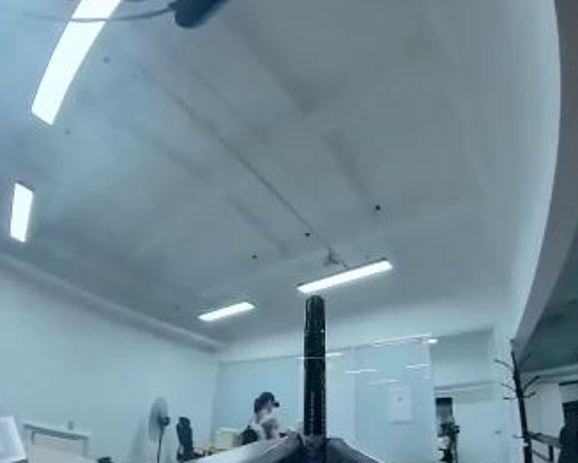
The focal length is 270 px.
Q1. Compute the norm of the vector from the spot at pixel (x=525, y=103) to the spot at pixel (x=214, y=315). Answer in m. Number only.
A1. 4.67

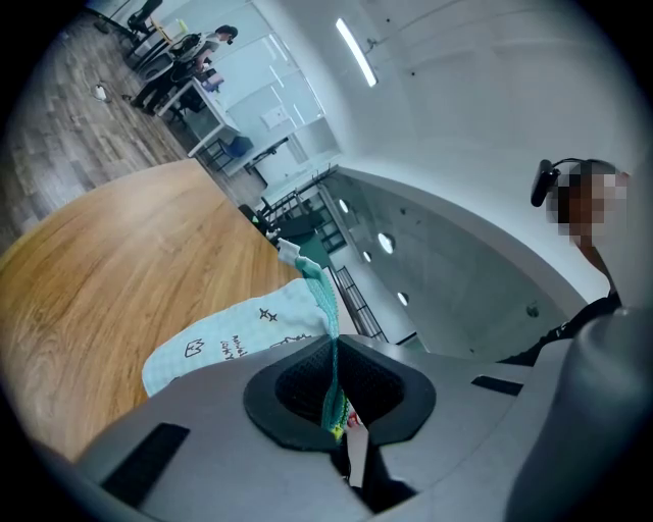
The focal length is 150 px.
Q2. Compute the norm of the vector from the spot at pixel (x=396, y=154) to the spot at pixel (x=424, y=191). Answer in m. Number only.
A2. 1.72

